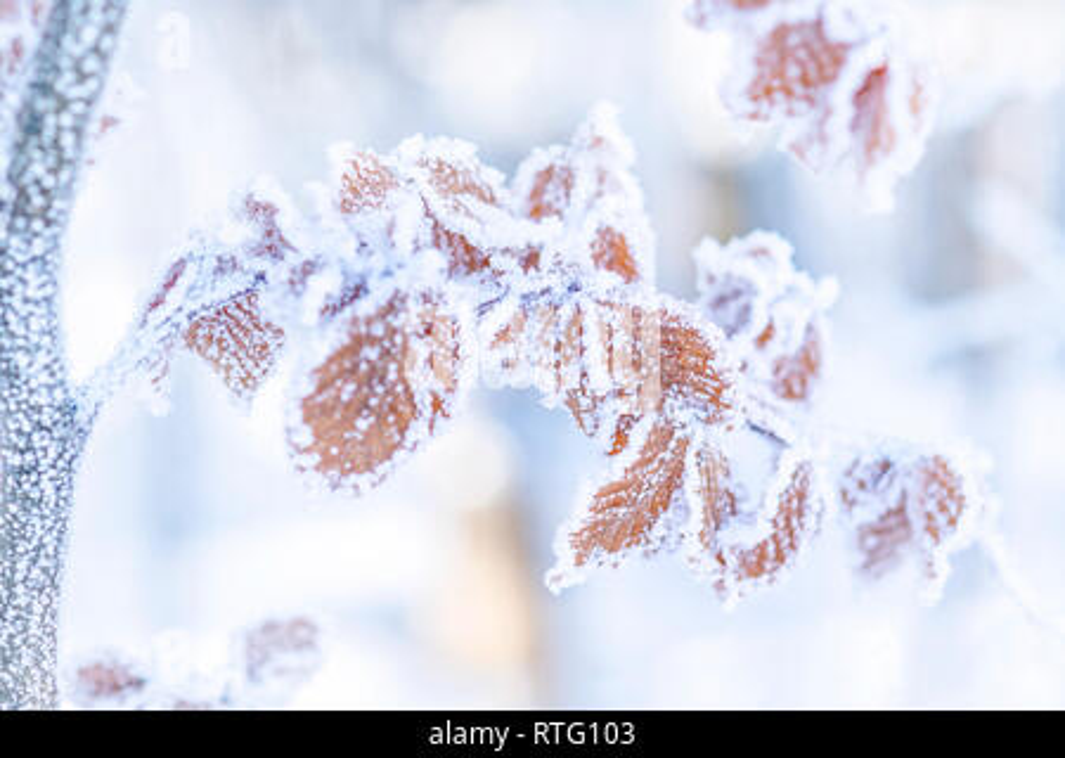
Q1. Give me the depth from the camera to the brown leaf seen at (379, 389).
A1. Roughly 52.0cm.

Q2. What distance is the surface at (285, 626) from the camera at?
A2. That's 73.3cm.

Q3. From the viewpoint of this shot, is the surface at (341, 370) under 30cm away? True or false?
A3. False

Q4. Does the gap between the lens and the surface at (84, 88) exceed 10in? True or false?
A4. True

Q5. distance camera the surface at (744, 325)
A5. Approximately 68.5cm.

